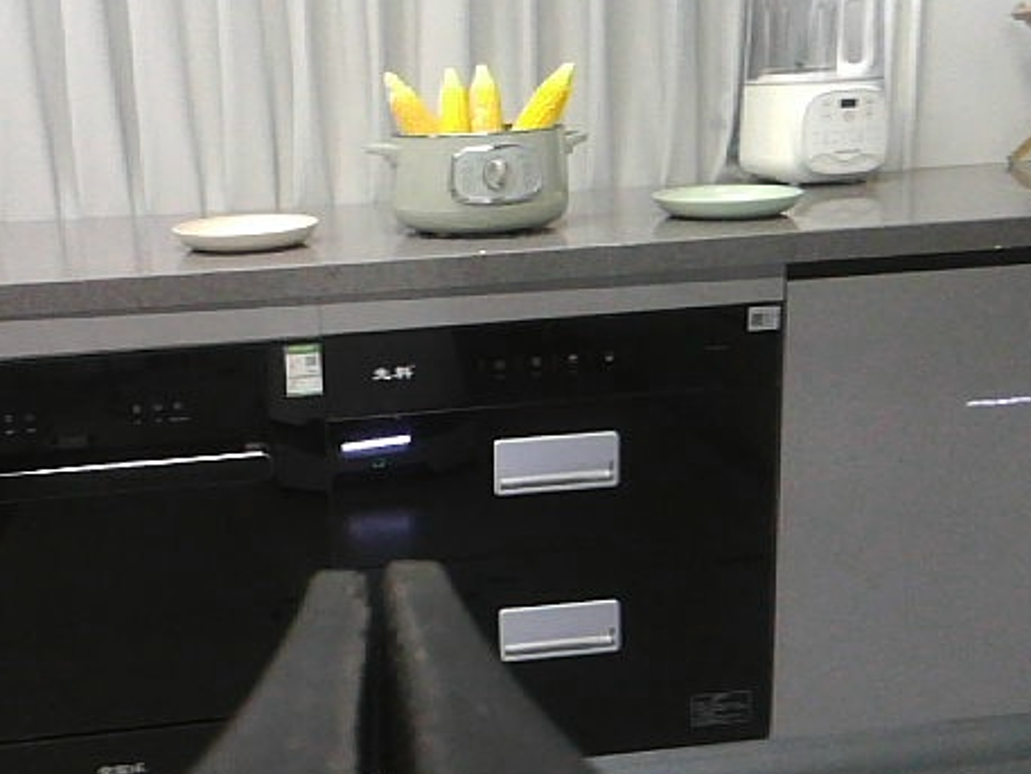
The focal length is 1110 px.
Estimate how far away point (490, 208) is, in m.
1.414
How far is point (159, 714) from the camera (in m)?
1.445
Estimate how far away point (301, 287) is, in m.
1.322
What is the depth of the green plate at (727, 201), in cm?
142.3
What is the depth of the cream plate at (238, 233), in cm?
142.4
